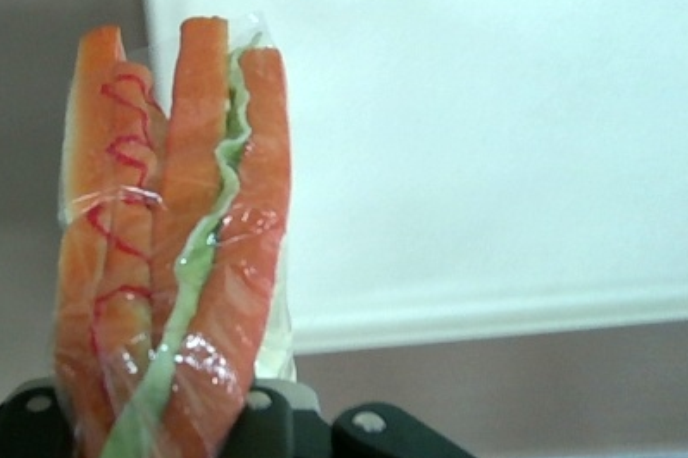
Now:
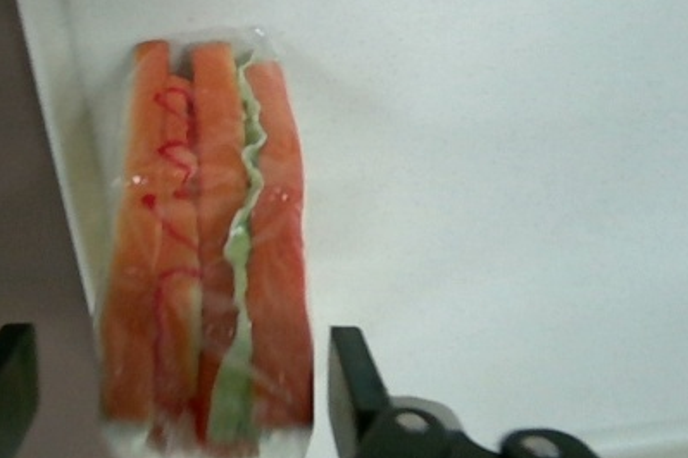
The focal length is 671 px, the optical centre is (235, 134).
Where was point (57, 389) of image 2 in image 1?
hidden
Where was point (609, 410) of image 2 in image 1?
[574, 266]
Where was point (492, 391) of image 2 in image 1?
[480, 243]
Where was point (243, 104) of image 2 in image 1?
moved
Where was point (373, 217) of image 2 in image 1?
[395, 85]
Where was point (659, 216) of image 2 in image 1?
[625, 98]
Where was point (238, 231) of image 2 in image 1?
moved
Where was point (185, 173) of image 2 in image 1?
moved
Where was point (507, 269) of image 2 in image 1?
[500, 136]
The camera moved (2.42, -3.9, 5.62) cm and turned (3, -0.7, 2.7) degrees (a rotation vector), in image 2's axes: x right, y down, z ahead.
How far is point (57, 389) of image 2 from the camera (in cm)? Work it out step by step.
In image 1: hidden, so can't triangulate
Depth ≈ 25.7 cm
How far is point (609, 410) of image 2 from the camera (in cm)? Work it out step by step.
In image 1: (574, 266)
Lens distortion: small
Without the rotation = (574, 266) rotated by (-3, 0.7, -2.7) degrees = (595, 287)
Shift in y = 287 - 410 = -123 px
Pixels from centre = 287 - 134 = 153 px
Depth = (focal length · move down - pixels from centre · move ahead) / shift = (671 · (-3.9) - 153 · 5.62) / (-123) = (-2616.9 - 859.86) / (-123) = -3476.76 / (-123) = 28.3 cm
